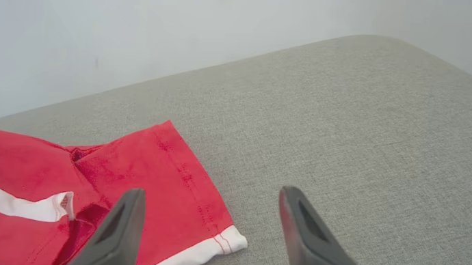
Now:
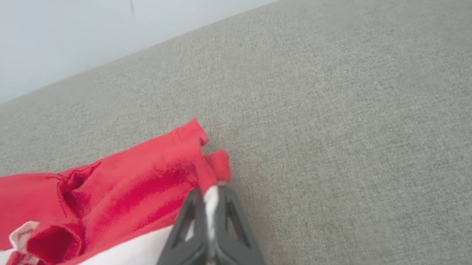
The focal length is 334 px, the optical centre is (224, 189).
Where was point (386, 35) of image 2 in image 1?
[269, 85]
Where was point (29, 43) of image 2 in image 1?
[2, 81]
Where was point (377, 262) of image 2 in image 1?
[246, 188]
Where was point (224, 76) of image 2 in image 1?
[165, 103]
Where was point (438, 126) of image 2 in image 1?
[289, 127]
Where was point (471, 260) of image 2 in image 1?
[295, 184]
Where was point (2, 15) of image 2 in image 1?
out of view
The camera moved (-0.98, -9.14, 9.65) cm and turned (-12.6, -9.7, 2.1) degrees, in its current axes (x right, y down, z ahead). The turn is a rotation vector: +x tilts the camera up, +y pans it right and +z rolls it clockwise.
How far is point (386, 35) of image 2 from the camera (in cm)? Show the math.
Match in image 1: (269, 85)
Lens distortion: small
Corrected for the turn = (269, 85) rotated by (12.6, 9.7, -2.1) degrees = (331, -13)
Disparity in x = 331 - 386 = -55 px
Pixels from centre = 331 - 224 = 107 px
Depth = (focal length · move right - pixels from centre · move ahead) / disparity = (334 · (-0.98) - 107 · 9.65) / (-55) = (-327.32 - 1032.55) / (-55) = -1359.87 / (-55) = 24.7 cm
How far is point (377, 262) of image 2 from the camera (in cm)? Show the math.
Match in image 1: (246, 188)
Lens distortion: small
Corrected for the turn = (246, 188) rotated by (12.6, 9.7, -2.1) degrees = (304, 110)
Disparity in y = 110 - 262 = -152 px
Pixels from centre = 110 - 189 = -79 px
Depth = (focal length · move down - pixels from centre · move ahead) / disparity = (334 · (-9.14) - (-79) · 9.65) / (-152) = (-3052.76 - (-762.35)) / (-152) = -2290.41 / (-152) = 15.1 cm
